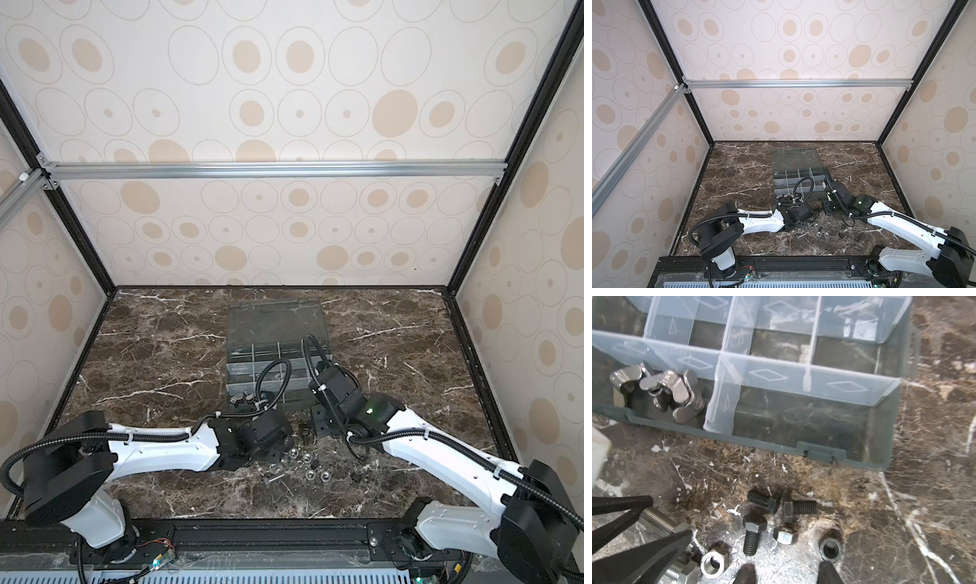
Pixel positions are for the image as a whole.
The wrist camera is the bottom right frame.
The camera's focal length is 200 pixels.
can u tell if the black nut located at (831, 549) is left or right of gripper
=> Right.
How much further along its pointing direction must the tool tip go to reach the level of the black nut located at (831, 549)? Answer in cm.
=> 7.6 cm.
